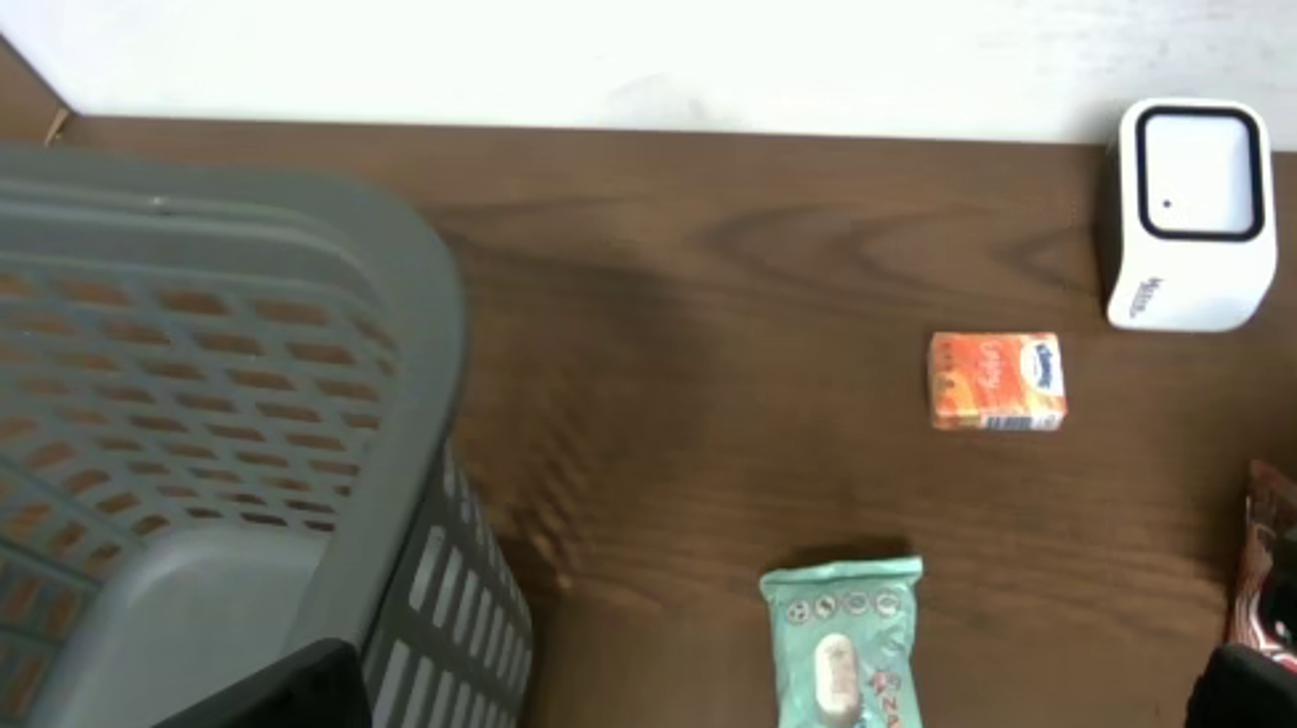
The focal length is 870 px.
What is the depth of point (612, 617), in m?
0.47
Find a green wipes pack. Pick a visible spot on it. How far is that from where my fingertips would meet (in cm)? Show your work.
Where the fingertips would meet: pixel (761, 692), depth: about 9.5 cm
Green wipes pack: pixel (846, 609), depth: about 42.9 cm
Ahead = object depth - fingertip depth = 42.9 - 9.5 = 33.4 cm
Right of the fingertips: about 3.9 cm
Down from the fingertips: about 7.7 cm
Distance = sqrt(ahead^2 + right^2 + down^2) = sqrt(33.4^2 + 3.9^2 + 7.7^2) = 34.5 cm
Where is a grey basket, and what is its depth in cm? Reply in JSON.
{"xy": [195, 503], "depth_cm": 44.5}
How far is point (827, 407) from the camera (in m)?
0.52
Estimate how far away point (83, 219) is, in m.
0.25
